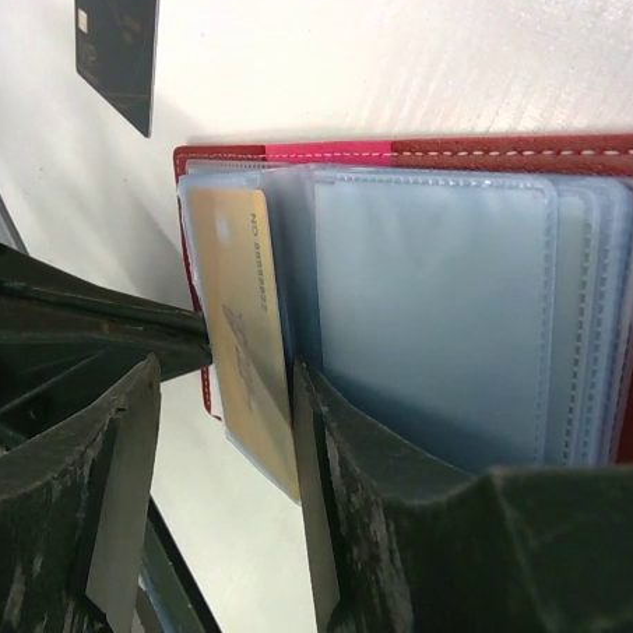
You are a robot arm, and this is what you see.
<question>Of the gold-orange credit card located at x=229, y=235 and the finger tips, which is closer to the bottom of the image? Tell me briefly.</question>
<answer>The finger tips are nearer the bottom of the image than the gold-orange credit card located at x=229, y=235.</answer>
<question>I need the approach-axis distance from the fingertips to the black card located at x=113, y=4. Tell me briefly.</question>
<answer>Roughly 15.1 centimeters ahead of the tips.</answer>
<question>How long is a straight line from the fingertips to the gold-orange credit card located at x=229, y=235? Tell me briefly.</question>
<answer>Close to 3.8 centimeters.</answer>
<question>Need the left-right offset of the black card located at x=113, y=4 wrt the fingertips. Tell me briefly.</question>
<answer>Best guess: 4.6 centimeters to the left.</answer>
